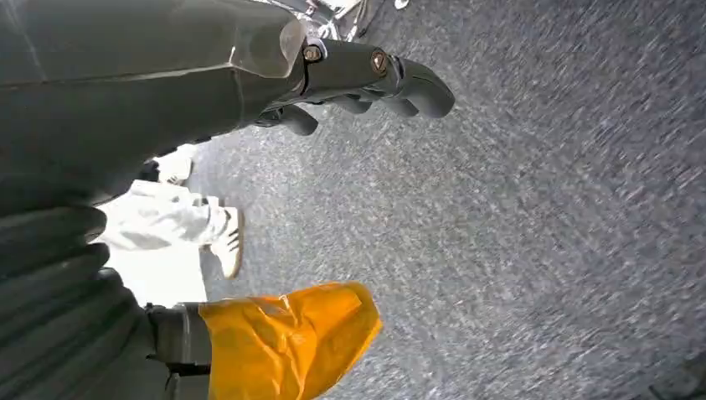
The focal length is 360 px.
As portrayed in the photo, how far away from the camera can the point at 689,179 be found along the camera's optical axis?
44.0cm

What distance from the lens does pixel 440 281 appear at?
0.686 meters

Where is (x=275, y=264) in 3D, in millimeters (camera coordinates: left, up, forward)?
(246, -204, 1141)

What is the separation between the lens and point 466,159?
0.689 meters

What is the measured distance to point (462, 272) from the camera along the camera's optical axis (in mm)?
655

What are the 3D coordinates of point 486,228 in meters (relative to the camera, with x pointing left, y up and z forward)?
(-0.238, -0.051, 0.635)

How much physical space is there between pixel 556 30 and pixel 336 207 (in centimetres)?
61.6

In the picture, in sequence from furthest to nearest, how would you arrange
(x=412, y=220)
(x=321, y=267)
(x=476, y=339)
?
(x=321, y=267) > (x=412, y=220) > (x=476, y=339)

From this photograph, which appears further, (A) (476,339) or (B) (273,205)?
(B) (273,205)

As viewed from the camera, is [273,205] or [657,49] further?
[273,205]

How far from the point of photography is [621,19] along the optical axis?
52.6 centimetres

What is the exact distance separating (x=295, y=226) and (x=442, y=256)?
53.0 centimetres

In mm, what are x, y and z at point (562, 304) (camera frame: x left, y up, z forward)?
(-312, -156, 524)

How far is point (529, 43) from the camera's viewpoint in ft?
2.065

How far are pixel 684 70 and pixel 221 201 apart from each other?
4.910 ft

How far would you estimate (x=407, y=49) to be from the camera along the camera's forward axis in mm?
856

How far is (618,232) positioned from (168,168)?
6.449 feet

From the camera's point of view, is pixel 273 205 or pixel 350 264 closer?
pixel 350 264

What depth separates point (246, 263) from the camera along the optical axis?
4.222 ft

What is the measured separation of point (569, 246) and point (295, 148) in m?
0.857

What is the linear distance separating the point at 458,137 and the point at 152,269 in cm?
131.9

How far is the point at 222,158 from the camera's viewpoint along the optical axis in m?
1.633

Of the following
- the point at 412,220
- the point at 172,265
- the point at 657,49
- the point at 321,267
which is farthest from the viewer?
the point at 172,265
